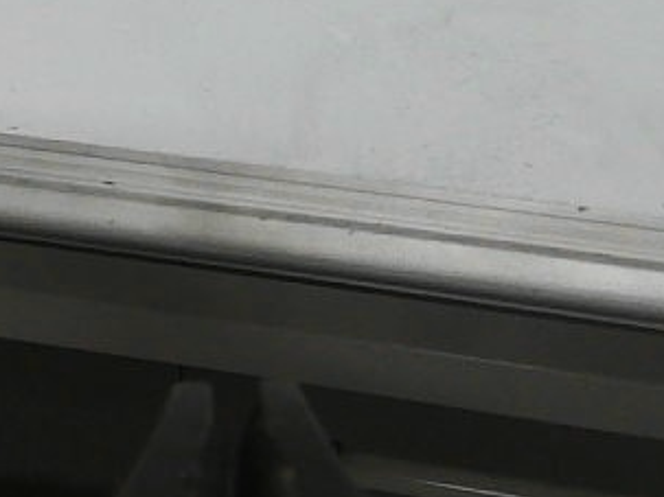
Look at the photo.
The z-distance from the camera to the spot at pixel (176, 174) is 23 centimeters.
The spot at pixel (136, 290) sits 23 centimeters from the camera.
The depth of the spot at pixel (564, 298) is 22 centimeters.
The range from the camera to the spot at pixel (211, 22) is 23 centimeters.
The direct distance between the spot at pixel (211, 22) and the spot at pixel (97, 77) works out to 3 centimeters.
